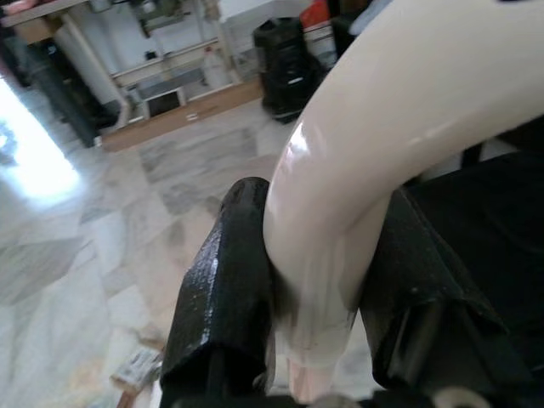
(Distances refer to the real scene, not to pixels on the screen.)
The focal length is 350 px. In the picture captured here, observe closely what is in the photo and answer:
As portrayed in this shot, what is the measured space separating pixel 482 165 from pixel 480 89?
96.8 cm

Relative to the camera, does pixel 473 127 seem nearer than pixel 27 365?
Yes

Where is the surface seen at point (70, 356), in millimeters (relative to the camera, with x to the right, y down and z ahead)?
(-598, 468, 1008)

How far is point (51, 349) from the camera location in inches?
41.13

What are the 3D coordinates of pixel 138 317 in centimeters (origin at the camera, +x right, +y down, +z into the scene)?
(-41.3, 36.6, 105.0)

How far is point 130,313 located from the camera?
1.070 metres

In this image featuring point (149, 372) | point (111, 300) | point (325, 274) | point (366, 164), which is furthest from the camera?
point (111, 300)

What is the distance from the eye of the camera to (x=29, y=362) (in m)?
1.032

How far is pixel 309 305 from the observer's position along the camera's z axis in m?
0.073

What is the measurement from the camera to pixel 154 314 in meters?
1.046

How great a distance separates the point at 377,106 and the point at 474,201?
2.907 ft

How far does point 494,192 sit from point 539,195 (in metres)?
0.094

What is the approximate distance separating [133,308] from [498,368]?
1.157m

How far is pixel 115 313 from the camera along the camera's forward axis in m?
1.085

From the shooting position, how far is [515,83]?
0.225ft

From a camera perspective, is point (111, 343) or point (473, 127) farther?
point (111, 343)

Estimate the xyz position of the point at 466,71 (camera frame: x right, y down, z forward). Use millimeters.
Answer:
(40, -26, 71)

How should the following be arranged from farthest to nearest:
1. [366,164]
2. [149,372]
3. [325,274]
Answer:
[149,372], [366,164], [325,274]

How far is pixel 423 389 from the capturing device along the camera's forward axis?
8.9cm

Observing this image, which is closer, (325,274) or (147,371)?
(325,274)

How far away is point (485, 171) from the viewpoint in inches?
34.74
